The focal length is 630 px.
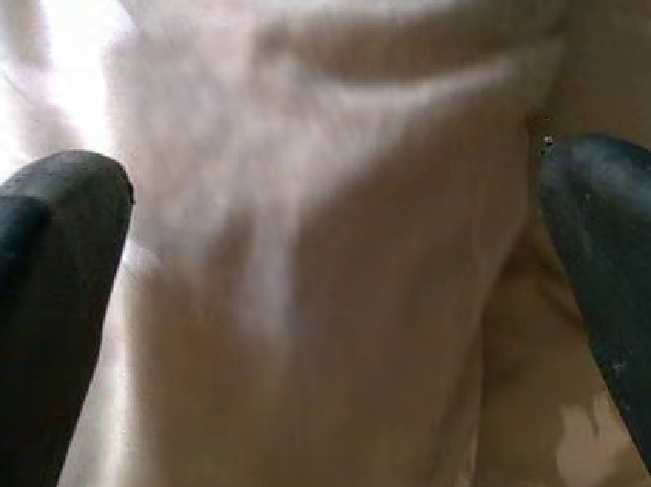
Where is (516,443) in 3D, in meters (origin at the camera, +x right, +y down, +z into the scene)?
(0.069, 0.072, 0.220)

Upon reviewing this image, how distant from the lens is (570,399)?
224 millimetres

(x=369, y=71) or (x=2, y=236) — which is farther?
(x=369, y=71)

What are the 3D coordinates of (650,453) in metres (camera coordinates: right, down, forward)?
(0.040, 0.026, 0.074)

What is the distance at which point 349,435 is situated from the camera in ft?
0.435

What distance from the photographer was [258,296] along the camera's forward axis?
0.382ft

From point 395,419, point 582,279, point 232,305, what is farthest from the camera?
point 395,419

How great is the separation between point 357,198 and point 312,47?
0.036 metres

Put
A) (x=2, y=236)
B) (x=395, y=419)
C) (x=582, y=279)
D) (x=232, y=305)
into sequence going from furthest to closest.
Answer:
(x=395, y=419) → (x=232, y=305) → (x=582, y=279) → (x=2, y=236)

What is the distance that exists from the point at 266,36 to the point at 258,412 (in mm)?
79

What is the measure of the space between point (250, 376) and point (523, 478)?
5.71 inches

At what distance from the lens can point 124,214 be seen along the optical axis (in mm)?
100

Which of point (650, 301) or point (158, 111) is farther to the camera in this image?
point (158, 111)

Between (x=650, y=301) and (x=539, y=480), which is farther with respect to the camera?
(x=539, y=480)

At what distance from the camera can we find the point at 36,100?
133mm

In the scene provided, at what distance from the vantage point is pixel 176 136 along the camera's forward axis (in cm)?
12.3

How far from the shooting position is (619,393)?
0.263 ft

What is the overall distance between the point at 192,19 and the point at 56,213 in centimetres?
7.8

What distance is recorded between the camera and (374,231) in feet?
0.435

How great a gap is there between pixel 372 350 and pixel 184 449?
0.046 m

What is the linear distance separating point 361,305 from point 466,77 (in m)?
0.062

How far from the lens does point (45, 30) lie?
0.467 ft

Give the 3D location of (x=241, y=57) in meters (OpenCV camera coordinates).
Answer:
(-0.018, -0.040, 0.132)
